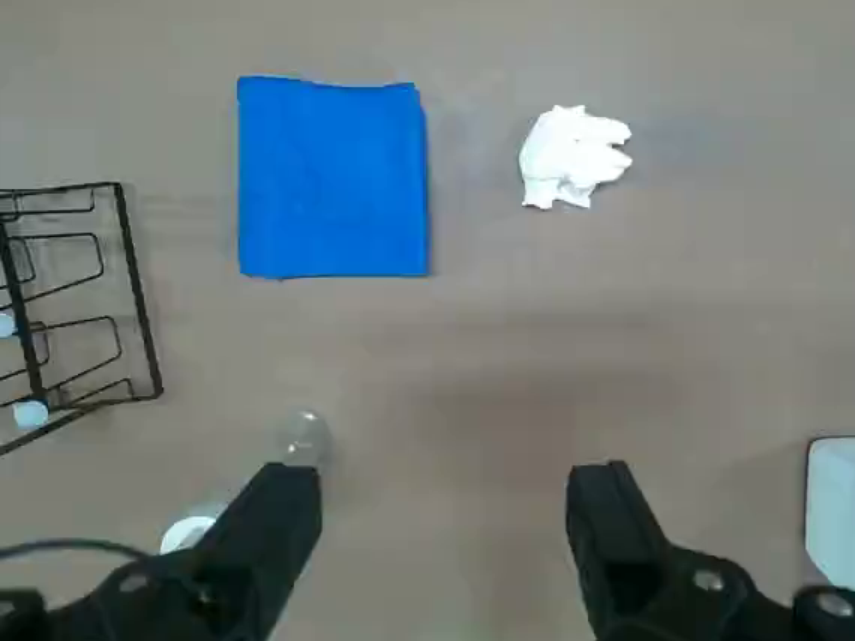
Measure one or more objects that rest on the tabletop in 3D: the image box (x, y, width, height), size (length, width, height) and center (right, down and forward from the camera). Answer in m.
crumpled white tissue: [519, 105, 113, 105], [0.106, 0.094, 0.024], [0.141, -0.159, 0.548] m
blue folded cloth: [237, 77, 192, 202], [0.188, 0.183, 0.026], [-0.092, -0.138, 0.576] m

